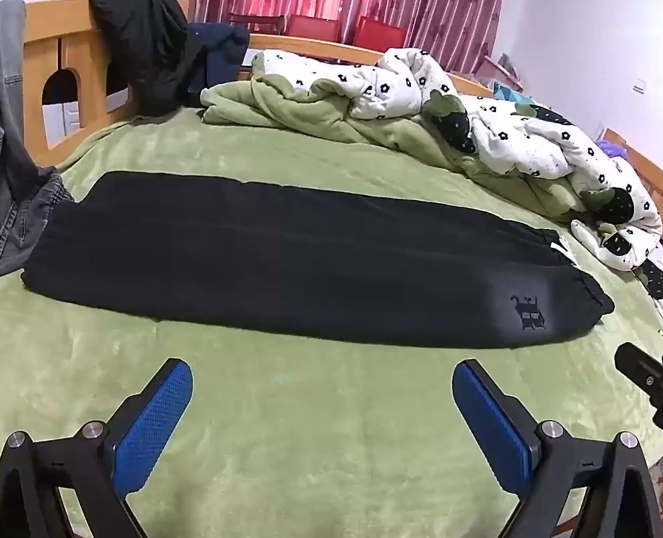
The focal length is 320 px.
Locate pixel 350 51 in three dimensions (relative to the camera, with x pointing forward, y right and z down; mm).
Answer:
(906, 71, -745)

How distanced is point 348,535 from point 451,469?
0.365ft

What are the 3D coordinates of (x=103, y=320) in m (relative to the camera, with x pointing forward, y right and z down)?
(0.271, -0.241, 0.054)

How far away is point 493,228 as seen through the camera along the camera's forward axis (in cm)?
57.3

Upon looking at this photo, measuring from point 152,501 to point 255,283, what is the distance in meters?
0.243

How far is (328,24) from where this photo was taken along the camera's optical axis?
1.740 metres

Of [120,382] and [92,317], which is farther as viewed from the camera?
[92,317]

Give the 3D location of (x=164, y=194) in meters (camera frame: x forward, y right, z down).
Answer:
(0.444, -0.263, -0.119)

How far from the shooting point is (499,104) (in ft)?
2.674

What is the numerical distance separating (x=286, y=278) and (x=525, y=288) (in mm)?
343

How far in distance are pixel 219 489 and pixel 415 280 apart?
1.015 feet

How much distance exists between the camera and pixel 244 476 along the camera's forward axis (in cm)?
20.2

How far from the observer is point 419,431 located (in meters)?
0.260

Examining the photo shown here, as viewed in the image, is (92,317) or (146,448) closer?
(146,448)

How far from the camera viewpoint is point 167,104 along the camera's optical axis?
0.742 meters

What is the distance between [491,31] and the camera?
181.0cm

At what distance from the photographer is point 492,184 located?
0.790 metres

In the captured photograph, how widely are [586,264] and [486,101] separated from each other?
588 mm

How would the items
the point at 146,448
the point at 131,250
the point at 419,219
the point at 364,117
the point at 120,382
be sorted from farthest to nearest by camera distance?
the point at 364,117
the point at 419,219
the point at 131,250
the point at 120,382
the point at 146,448

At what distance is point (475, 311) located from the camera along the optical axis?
37.2cm

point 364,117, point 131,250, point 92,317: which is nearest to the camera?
point 92,317

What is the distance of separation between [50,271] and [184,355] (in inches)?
8.82
